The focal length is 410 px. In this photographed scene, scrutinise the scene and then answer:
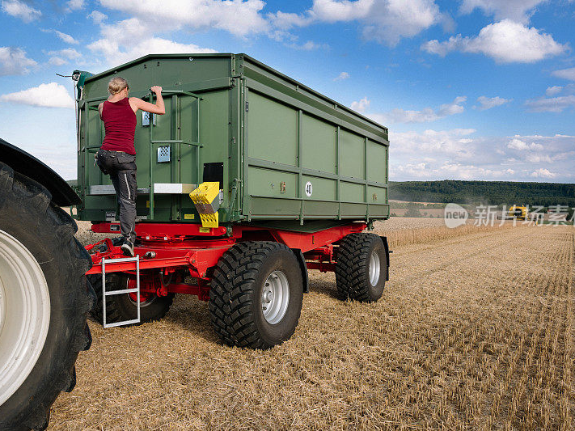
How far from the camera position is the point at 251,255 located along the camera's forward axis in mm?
4389

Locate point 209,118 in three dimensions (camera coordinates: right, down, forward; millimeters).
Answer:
(-840, -1053, 4512)

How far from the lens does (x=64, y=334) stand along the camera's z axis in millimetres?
2370

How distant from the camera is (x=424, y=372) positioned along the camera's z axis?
4050mm

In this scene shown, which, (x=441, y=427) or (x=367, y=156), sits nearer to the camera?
(x=441, y=427)

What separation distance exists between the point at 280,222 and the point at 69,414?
120 inches

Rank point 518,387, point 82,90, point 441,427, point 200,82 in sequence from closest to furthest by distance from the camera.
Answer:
point 441,427, point 518,387, point 200,82, point 82,90

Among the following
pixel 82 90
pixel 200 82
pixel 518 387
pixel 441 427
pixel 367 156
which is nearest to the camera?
pixel 441 427

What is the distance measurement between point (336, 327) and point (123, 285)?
2.75m

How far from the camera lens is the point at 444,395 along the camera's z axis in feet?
11.5

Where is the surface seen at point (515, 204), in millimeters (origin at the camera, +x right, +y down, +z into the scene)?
(34903, -1611, 62175)

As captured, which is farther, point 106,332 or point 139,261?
point 106,332

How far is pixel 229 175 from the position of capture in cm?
436

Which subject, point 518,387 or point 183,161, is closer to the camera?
point 518,387

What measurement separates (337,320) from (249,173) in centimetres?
263

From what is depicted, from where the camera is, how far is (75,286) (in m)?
2.43

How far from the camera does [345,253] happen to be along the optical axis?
697 centimetres

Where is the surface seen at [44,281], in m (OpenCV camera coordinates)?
(-1.34, 0.37, 2.32)

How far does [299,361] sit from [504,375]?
2.03m

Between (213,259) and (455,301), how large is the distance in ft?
15.9

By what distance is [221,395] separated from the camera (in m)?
3.46

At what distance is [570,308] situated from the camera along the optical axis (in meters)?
7.03

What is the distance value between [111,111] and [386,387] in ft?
12.0
